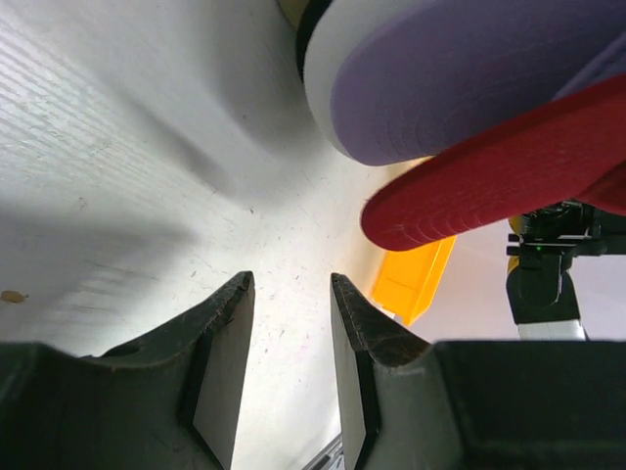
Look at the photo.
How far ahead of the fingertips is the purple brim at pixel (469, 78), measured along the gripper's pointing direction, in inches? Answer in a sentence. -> The remaining forward travel before the fingers are even with the purple brim at pixel (469, 78) is 0.9 in.
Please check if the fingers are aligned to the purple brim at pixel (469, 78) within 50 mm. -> No
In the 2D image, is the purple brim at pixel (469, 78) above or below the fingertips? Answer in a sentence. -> In the 2D image, the purple brim at pixel (469, 78) is above the fingertips.
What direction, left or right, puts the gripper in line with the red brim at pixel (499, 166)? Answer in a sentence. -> For alignment with the red brim at pixel (499, 166), the direction of travel is right.
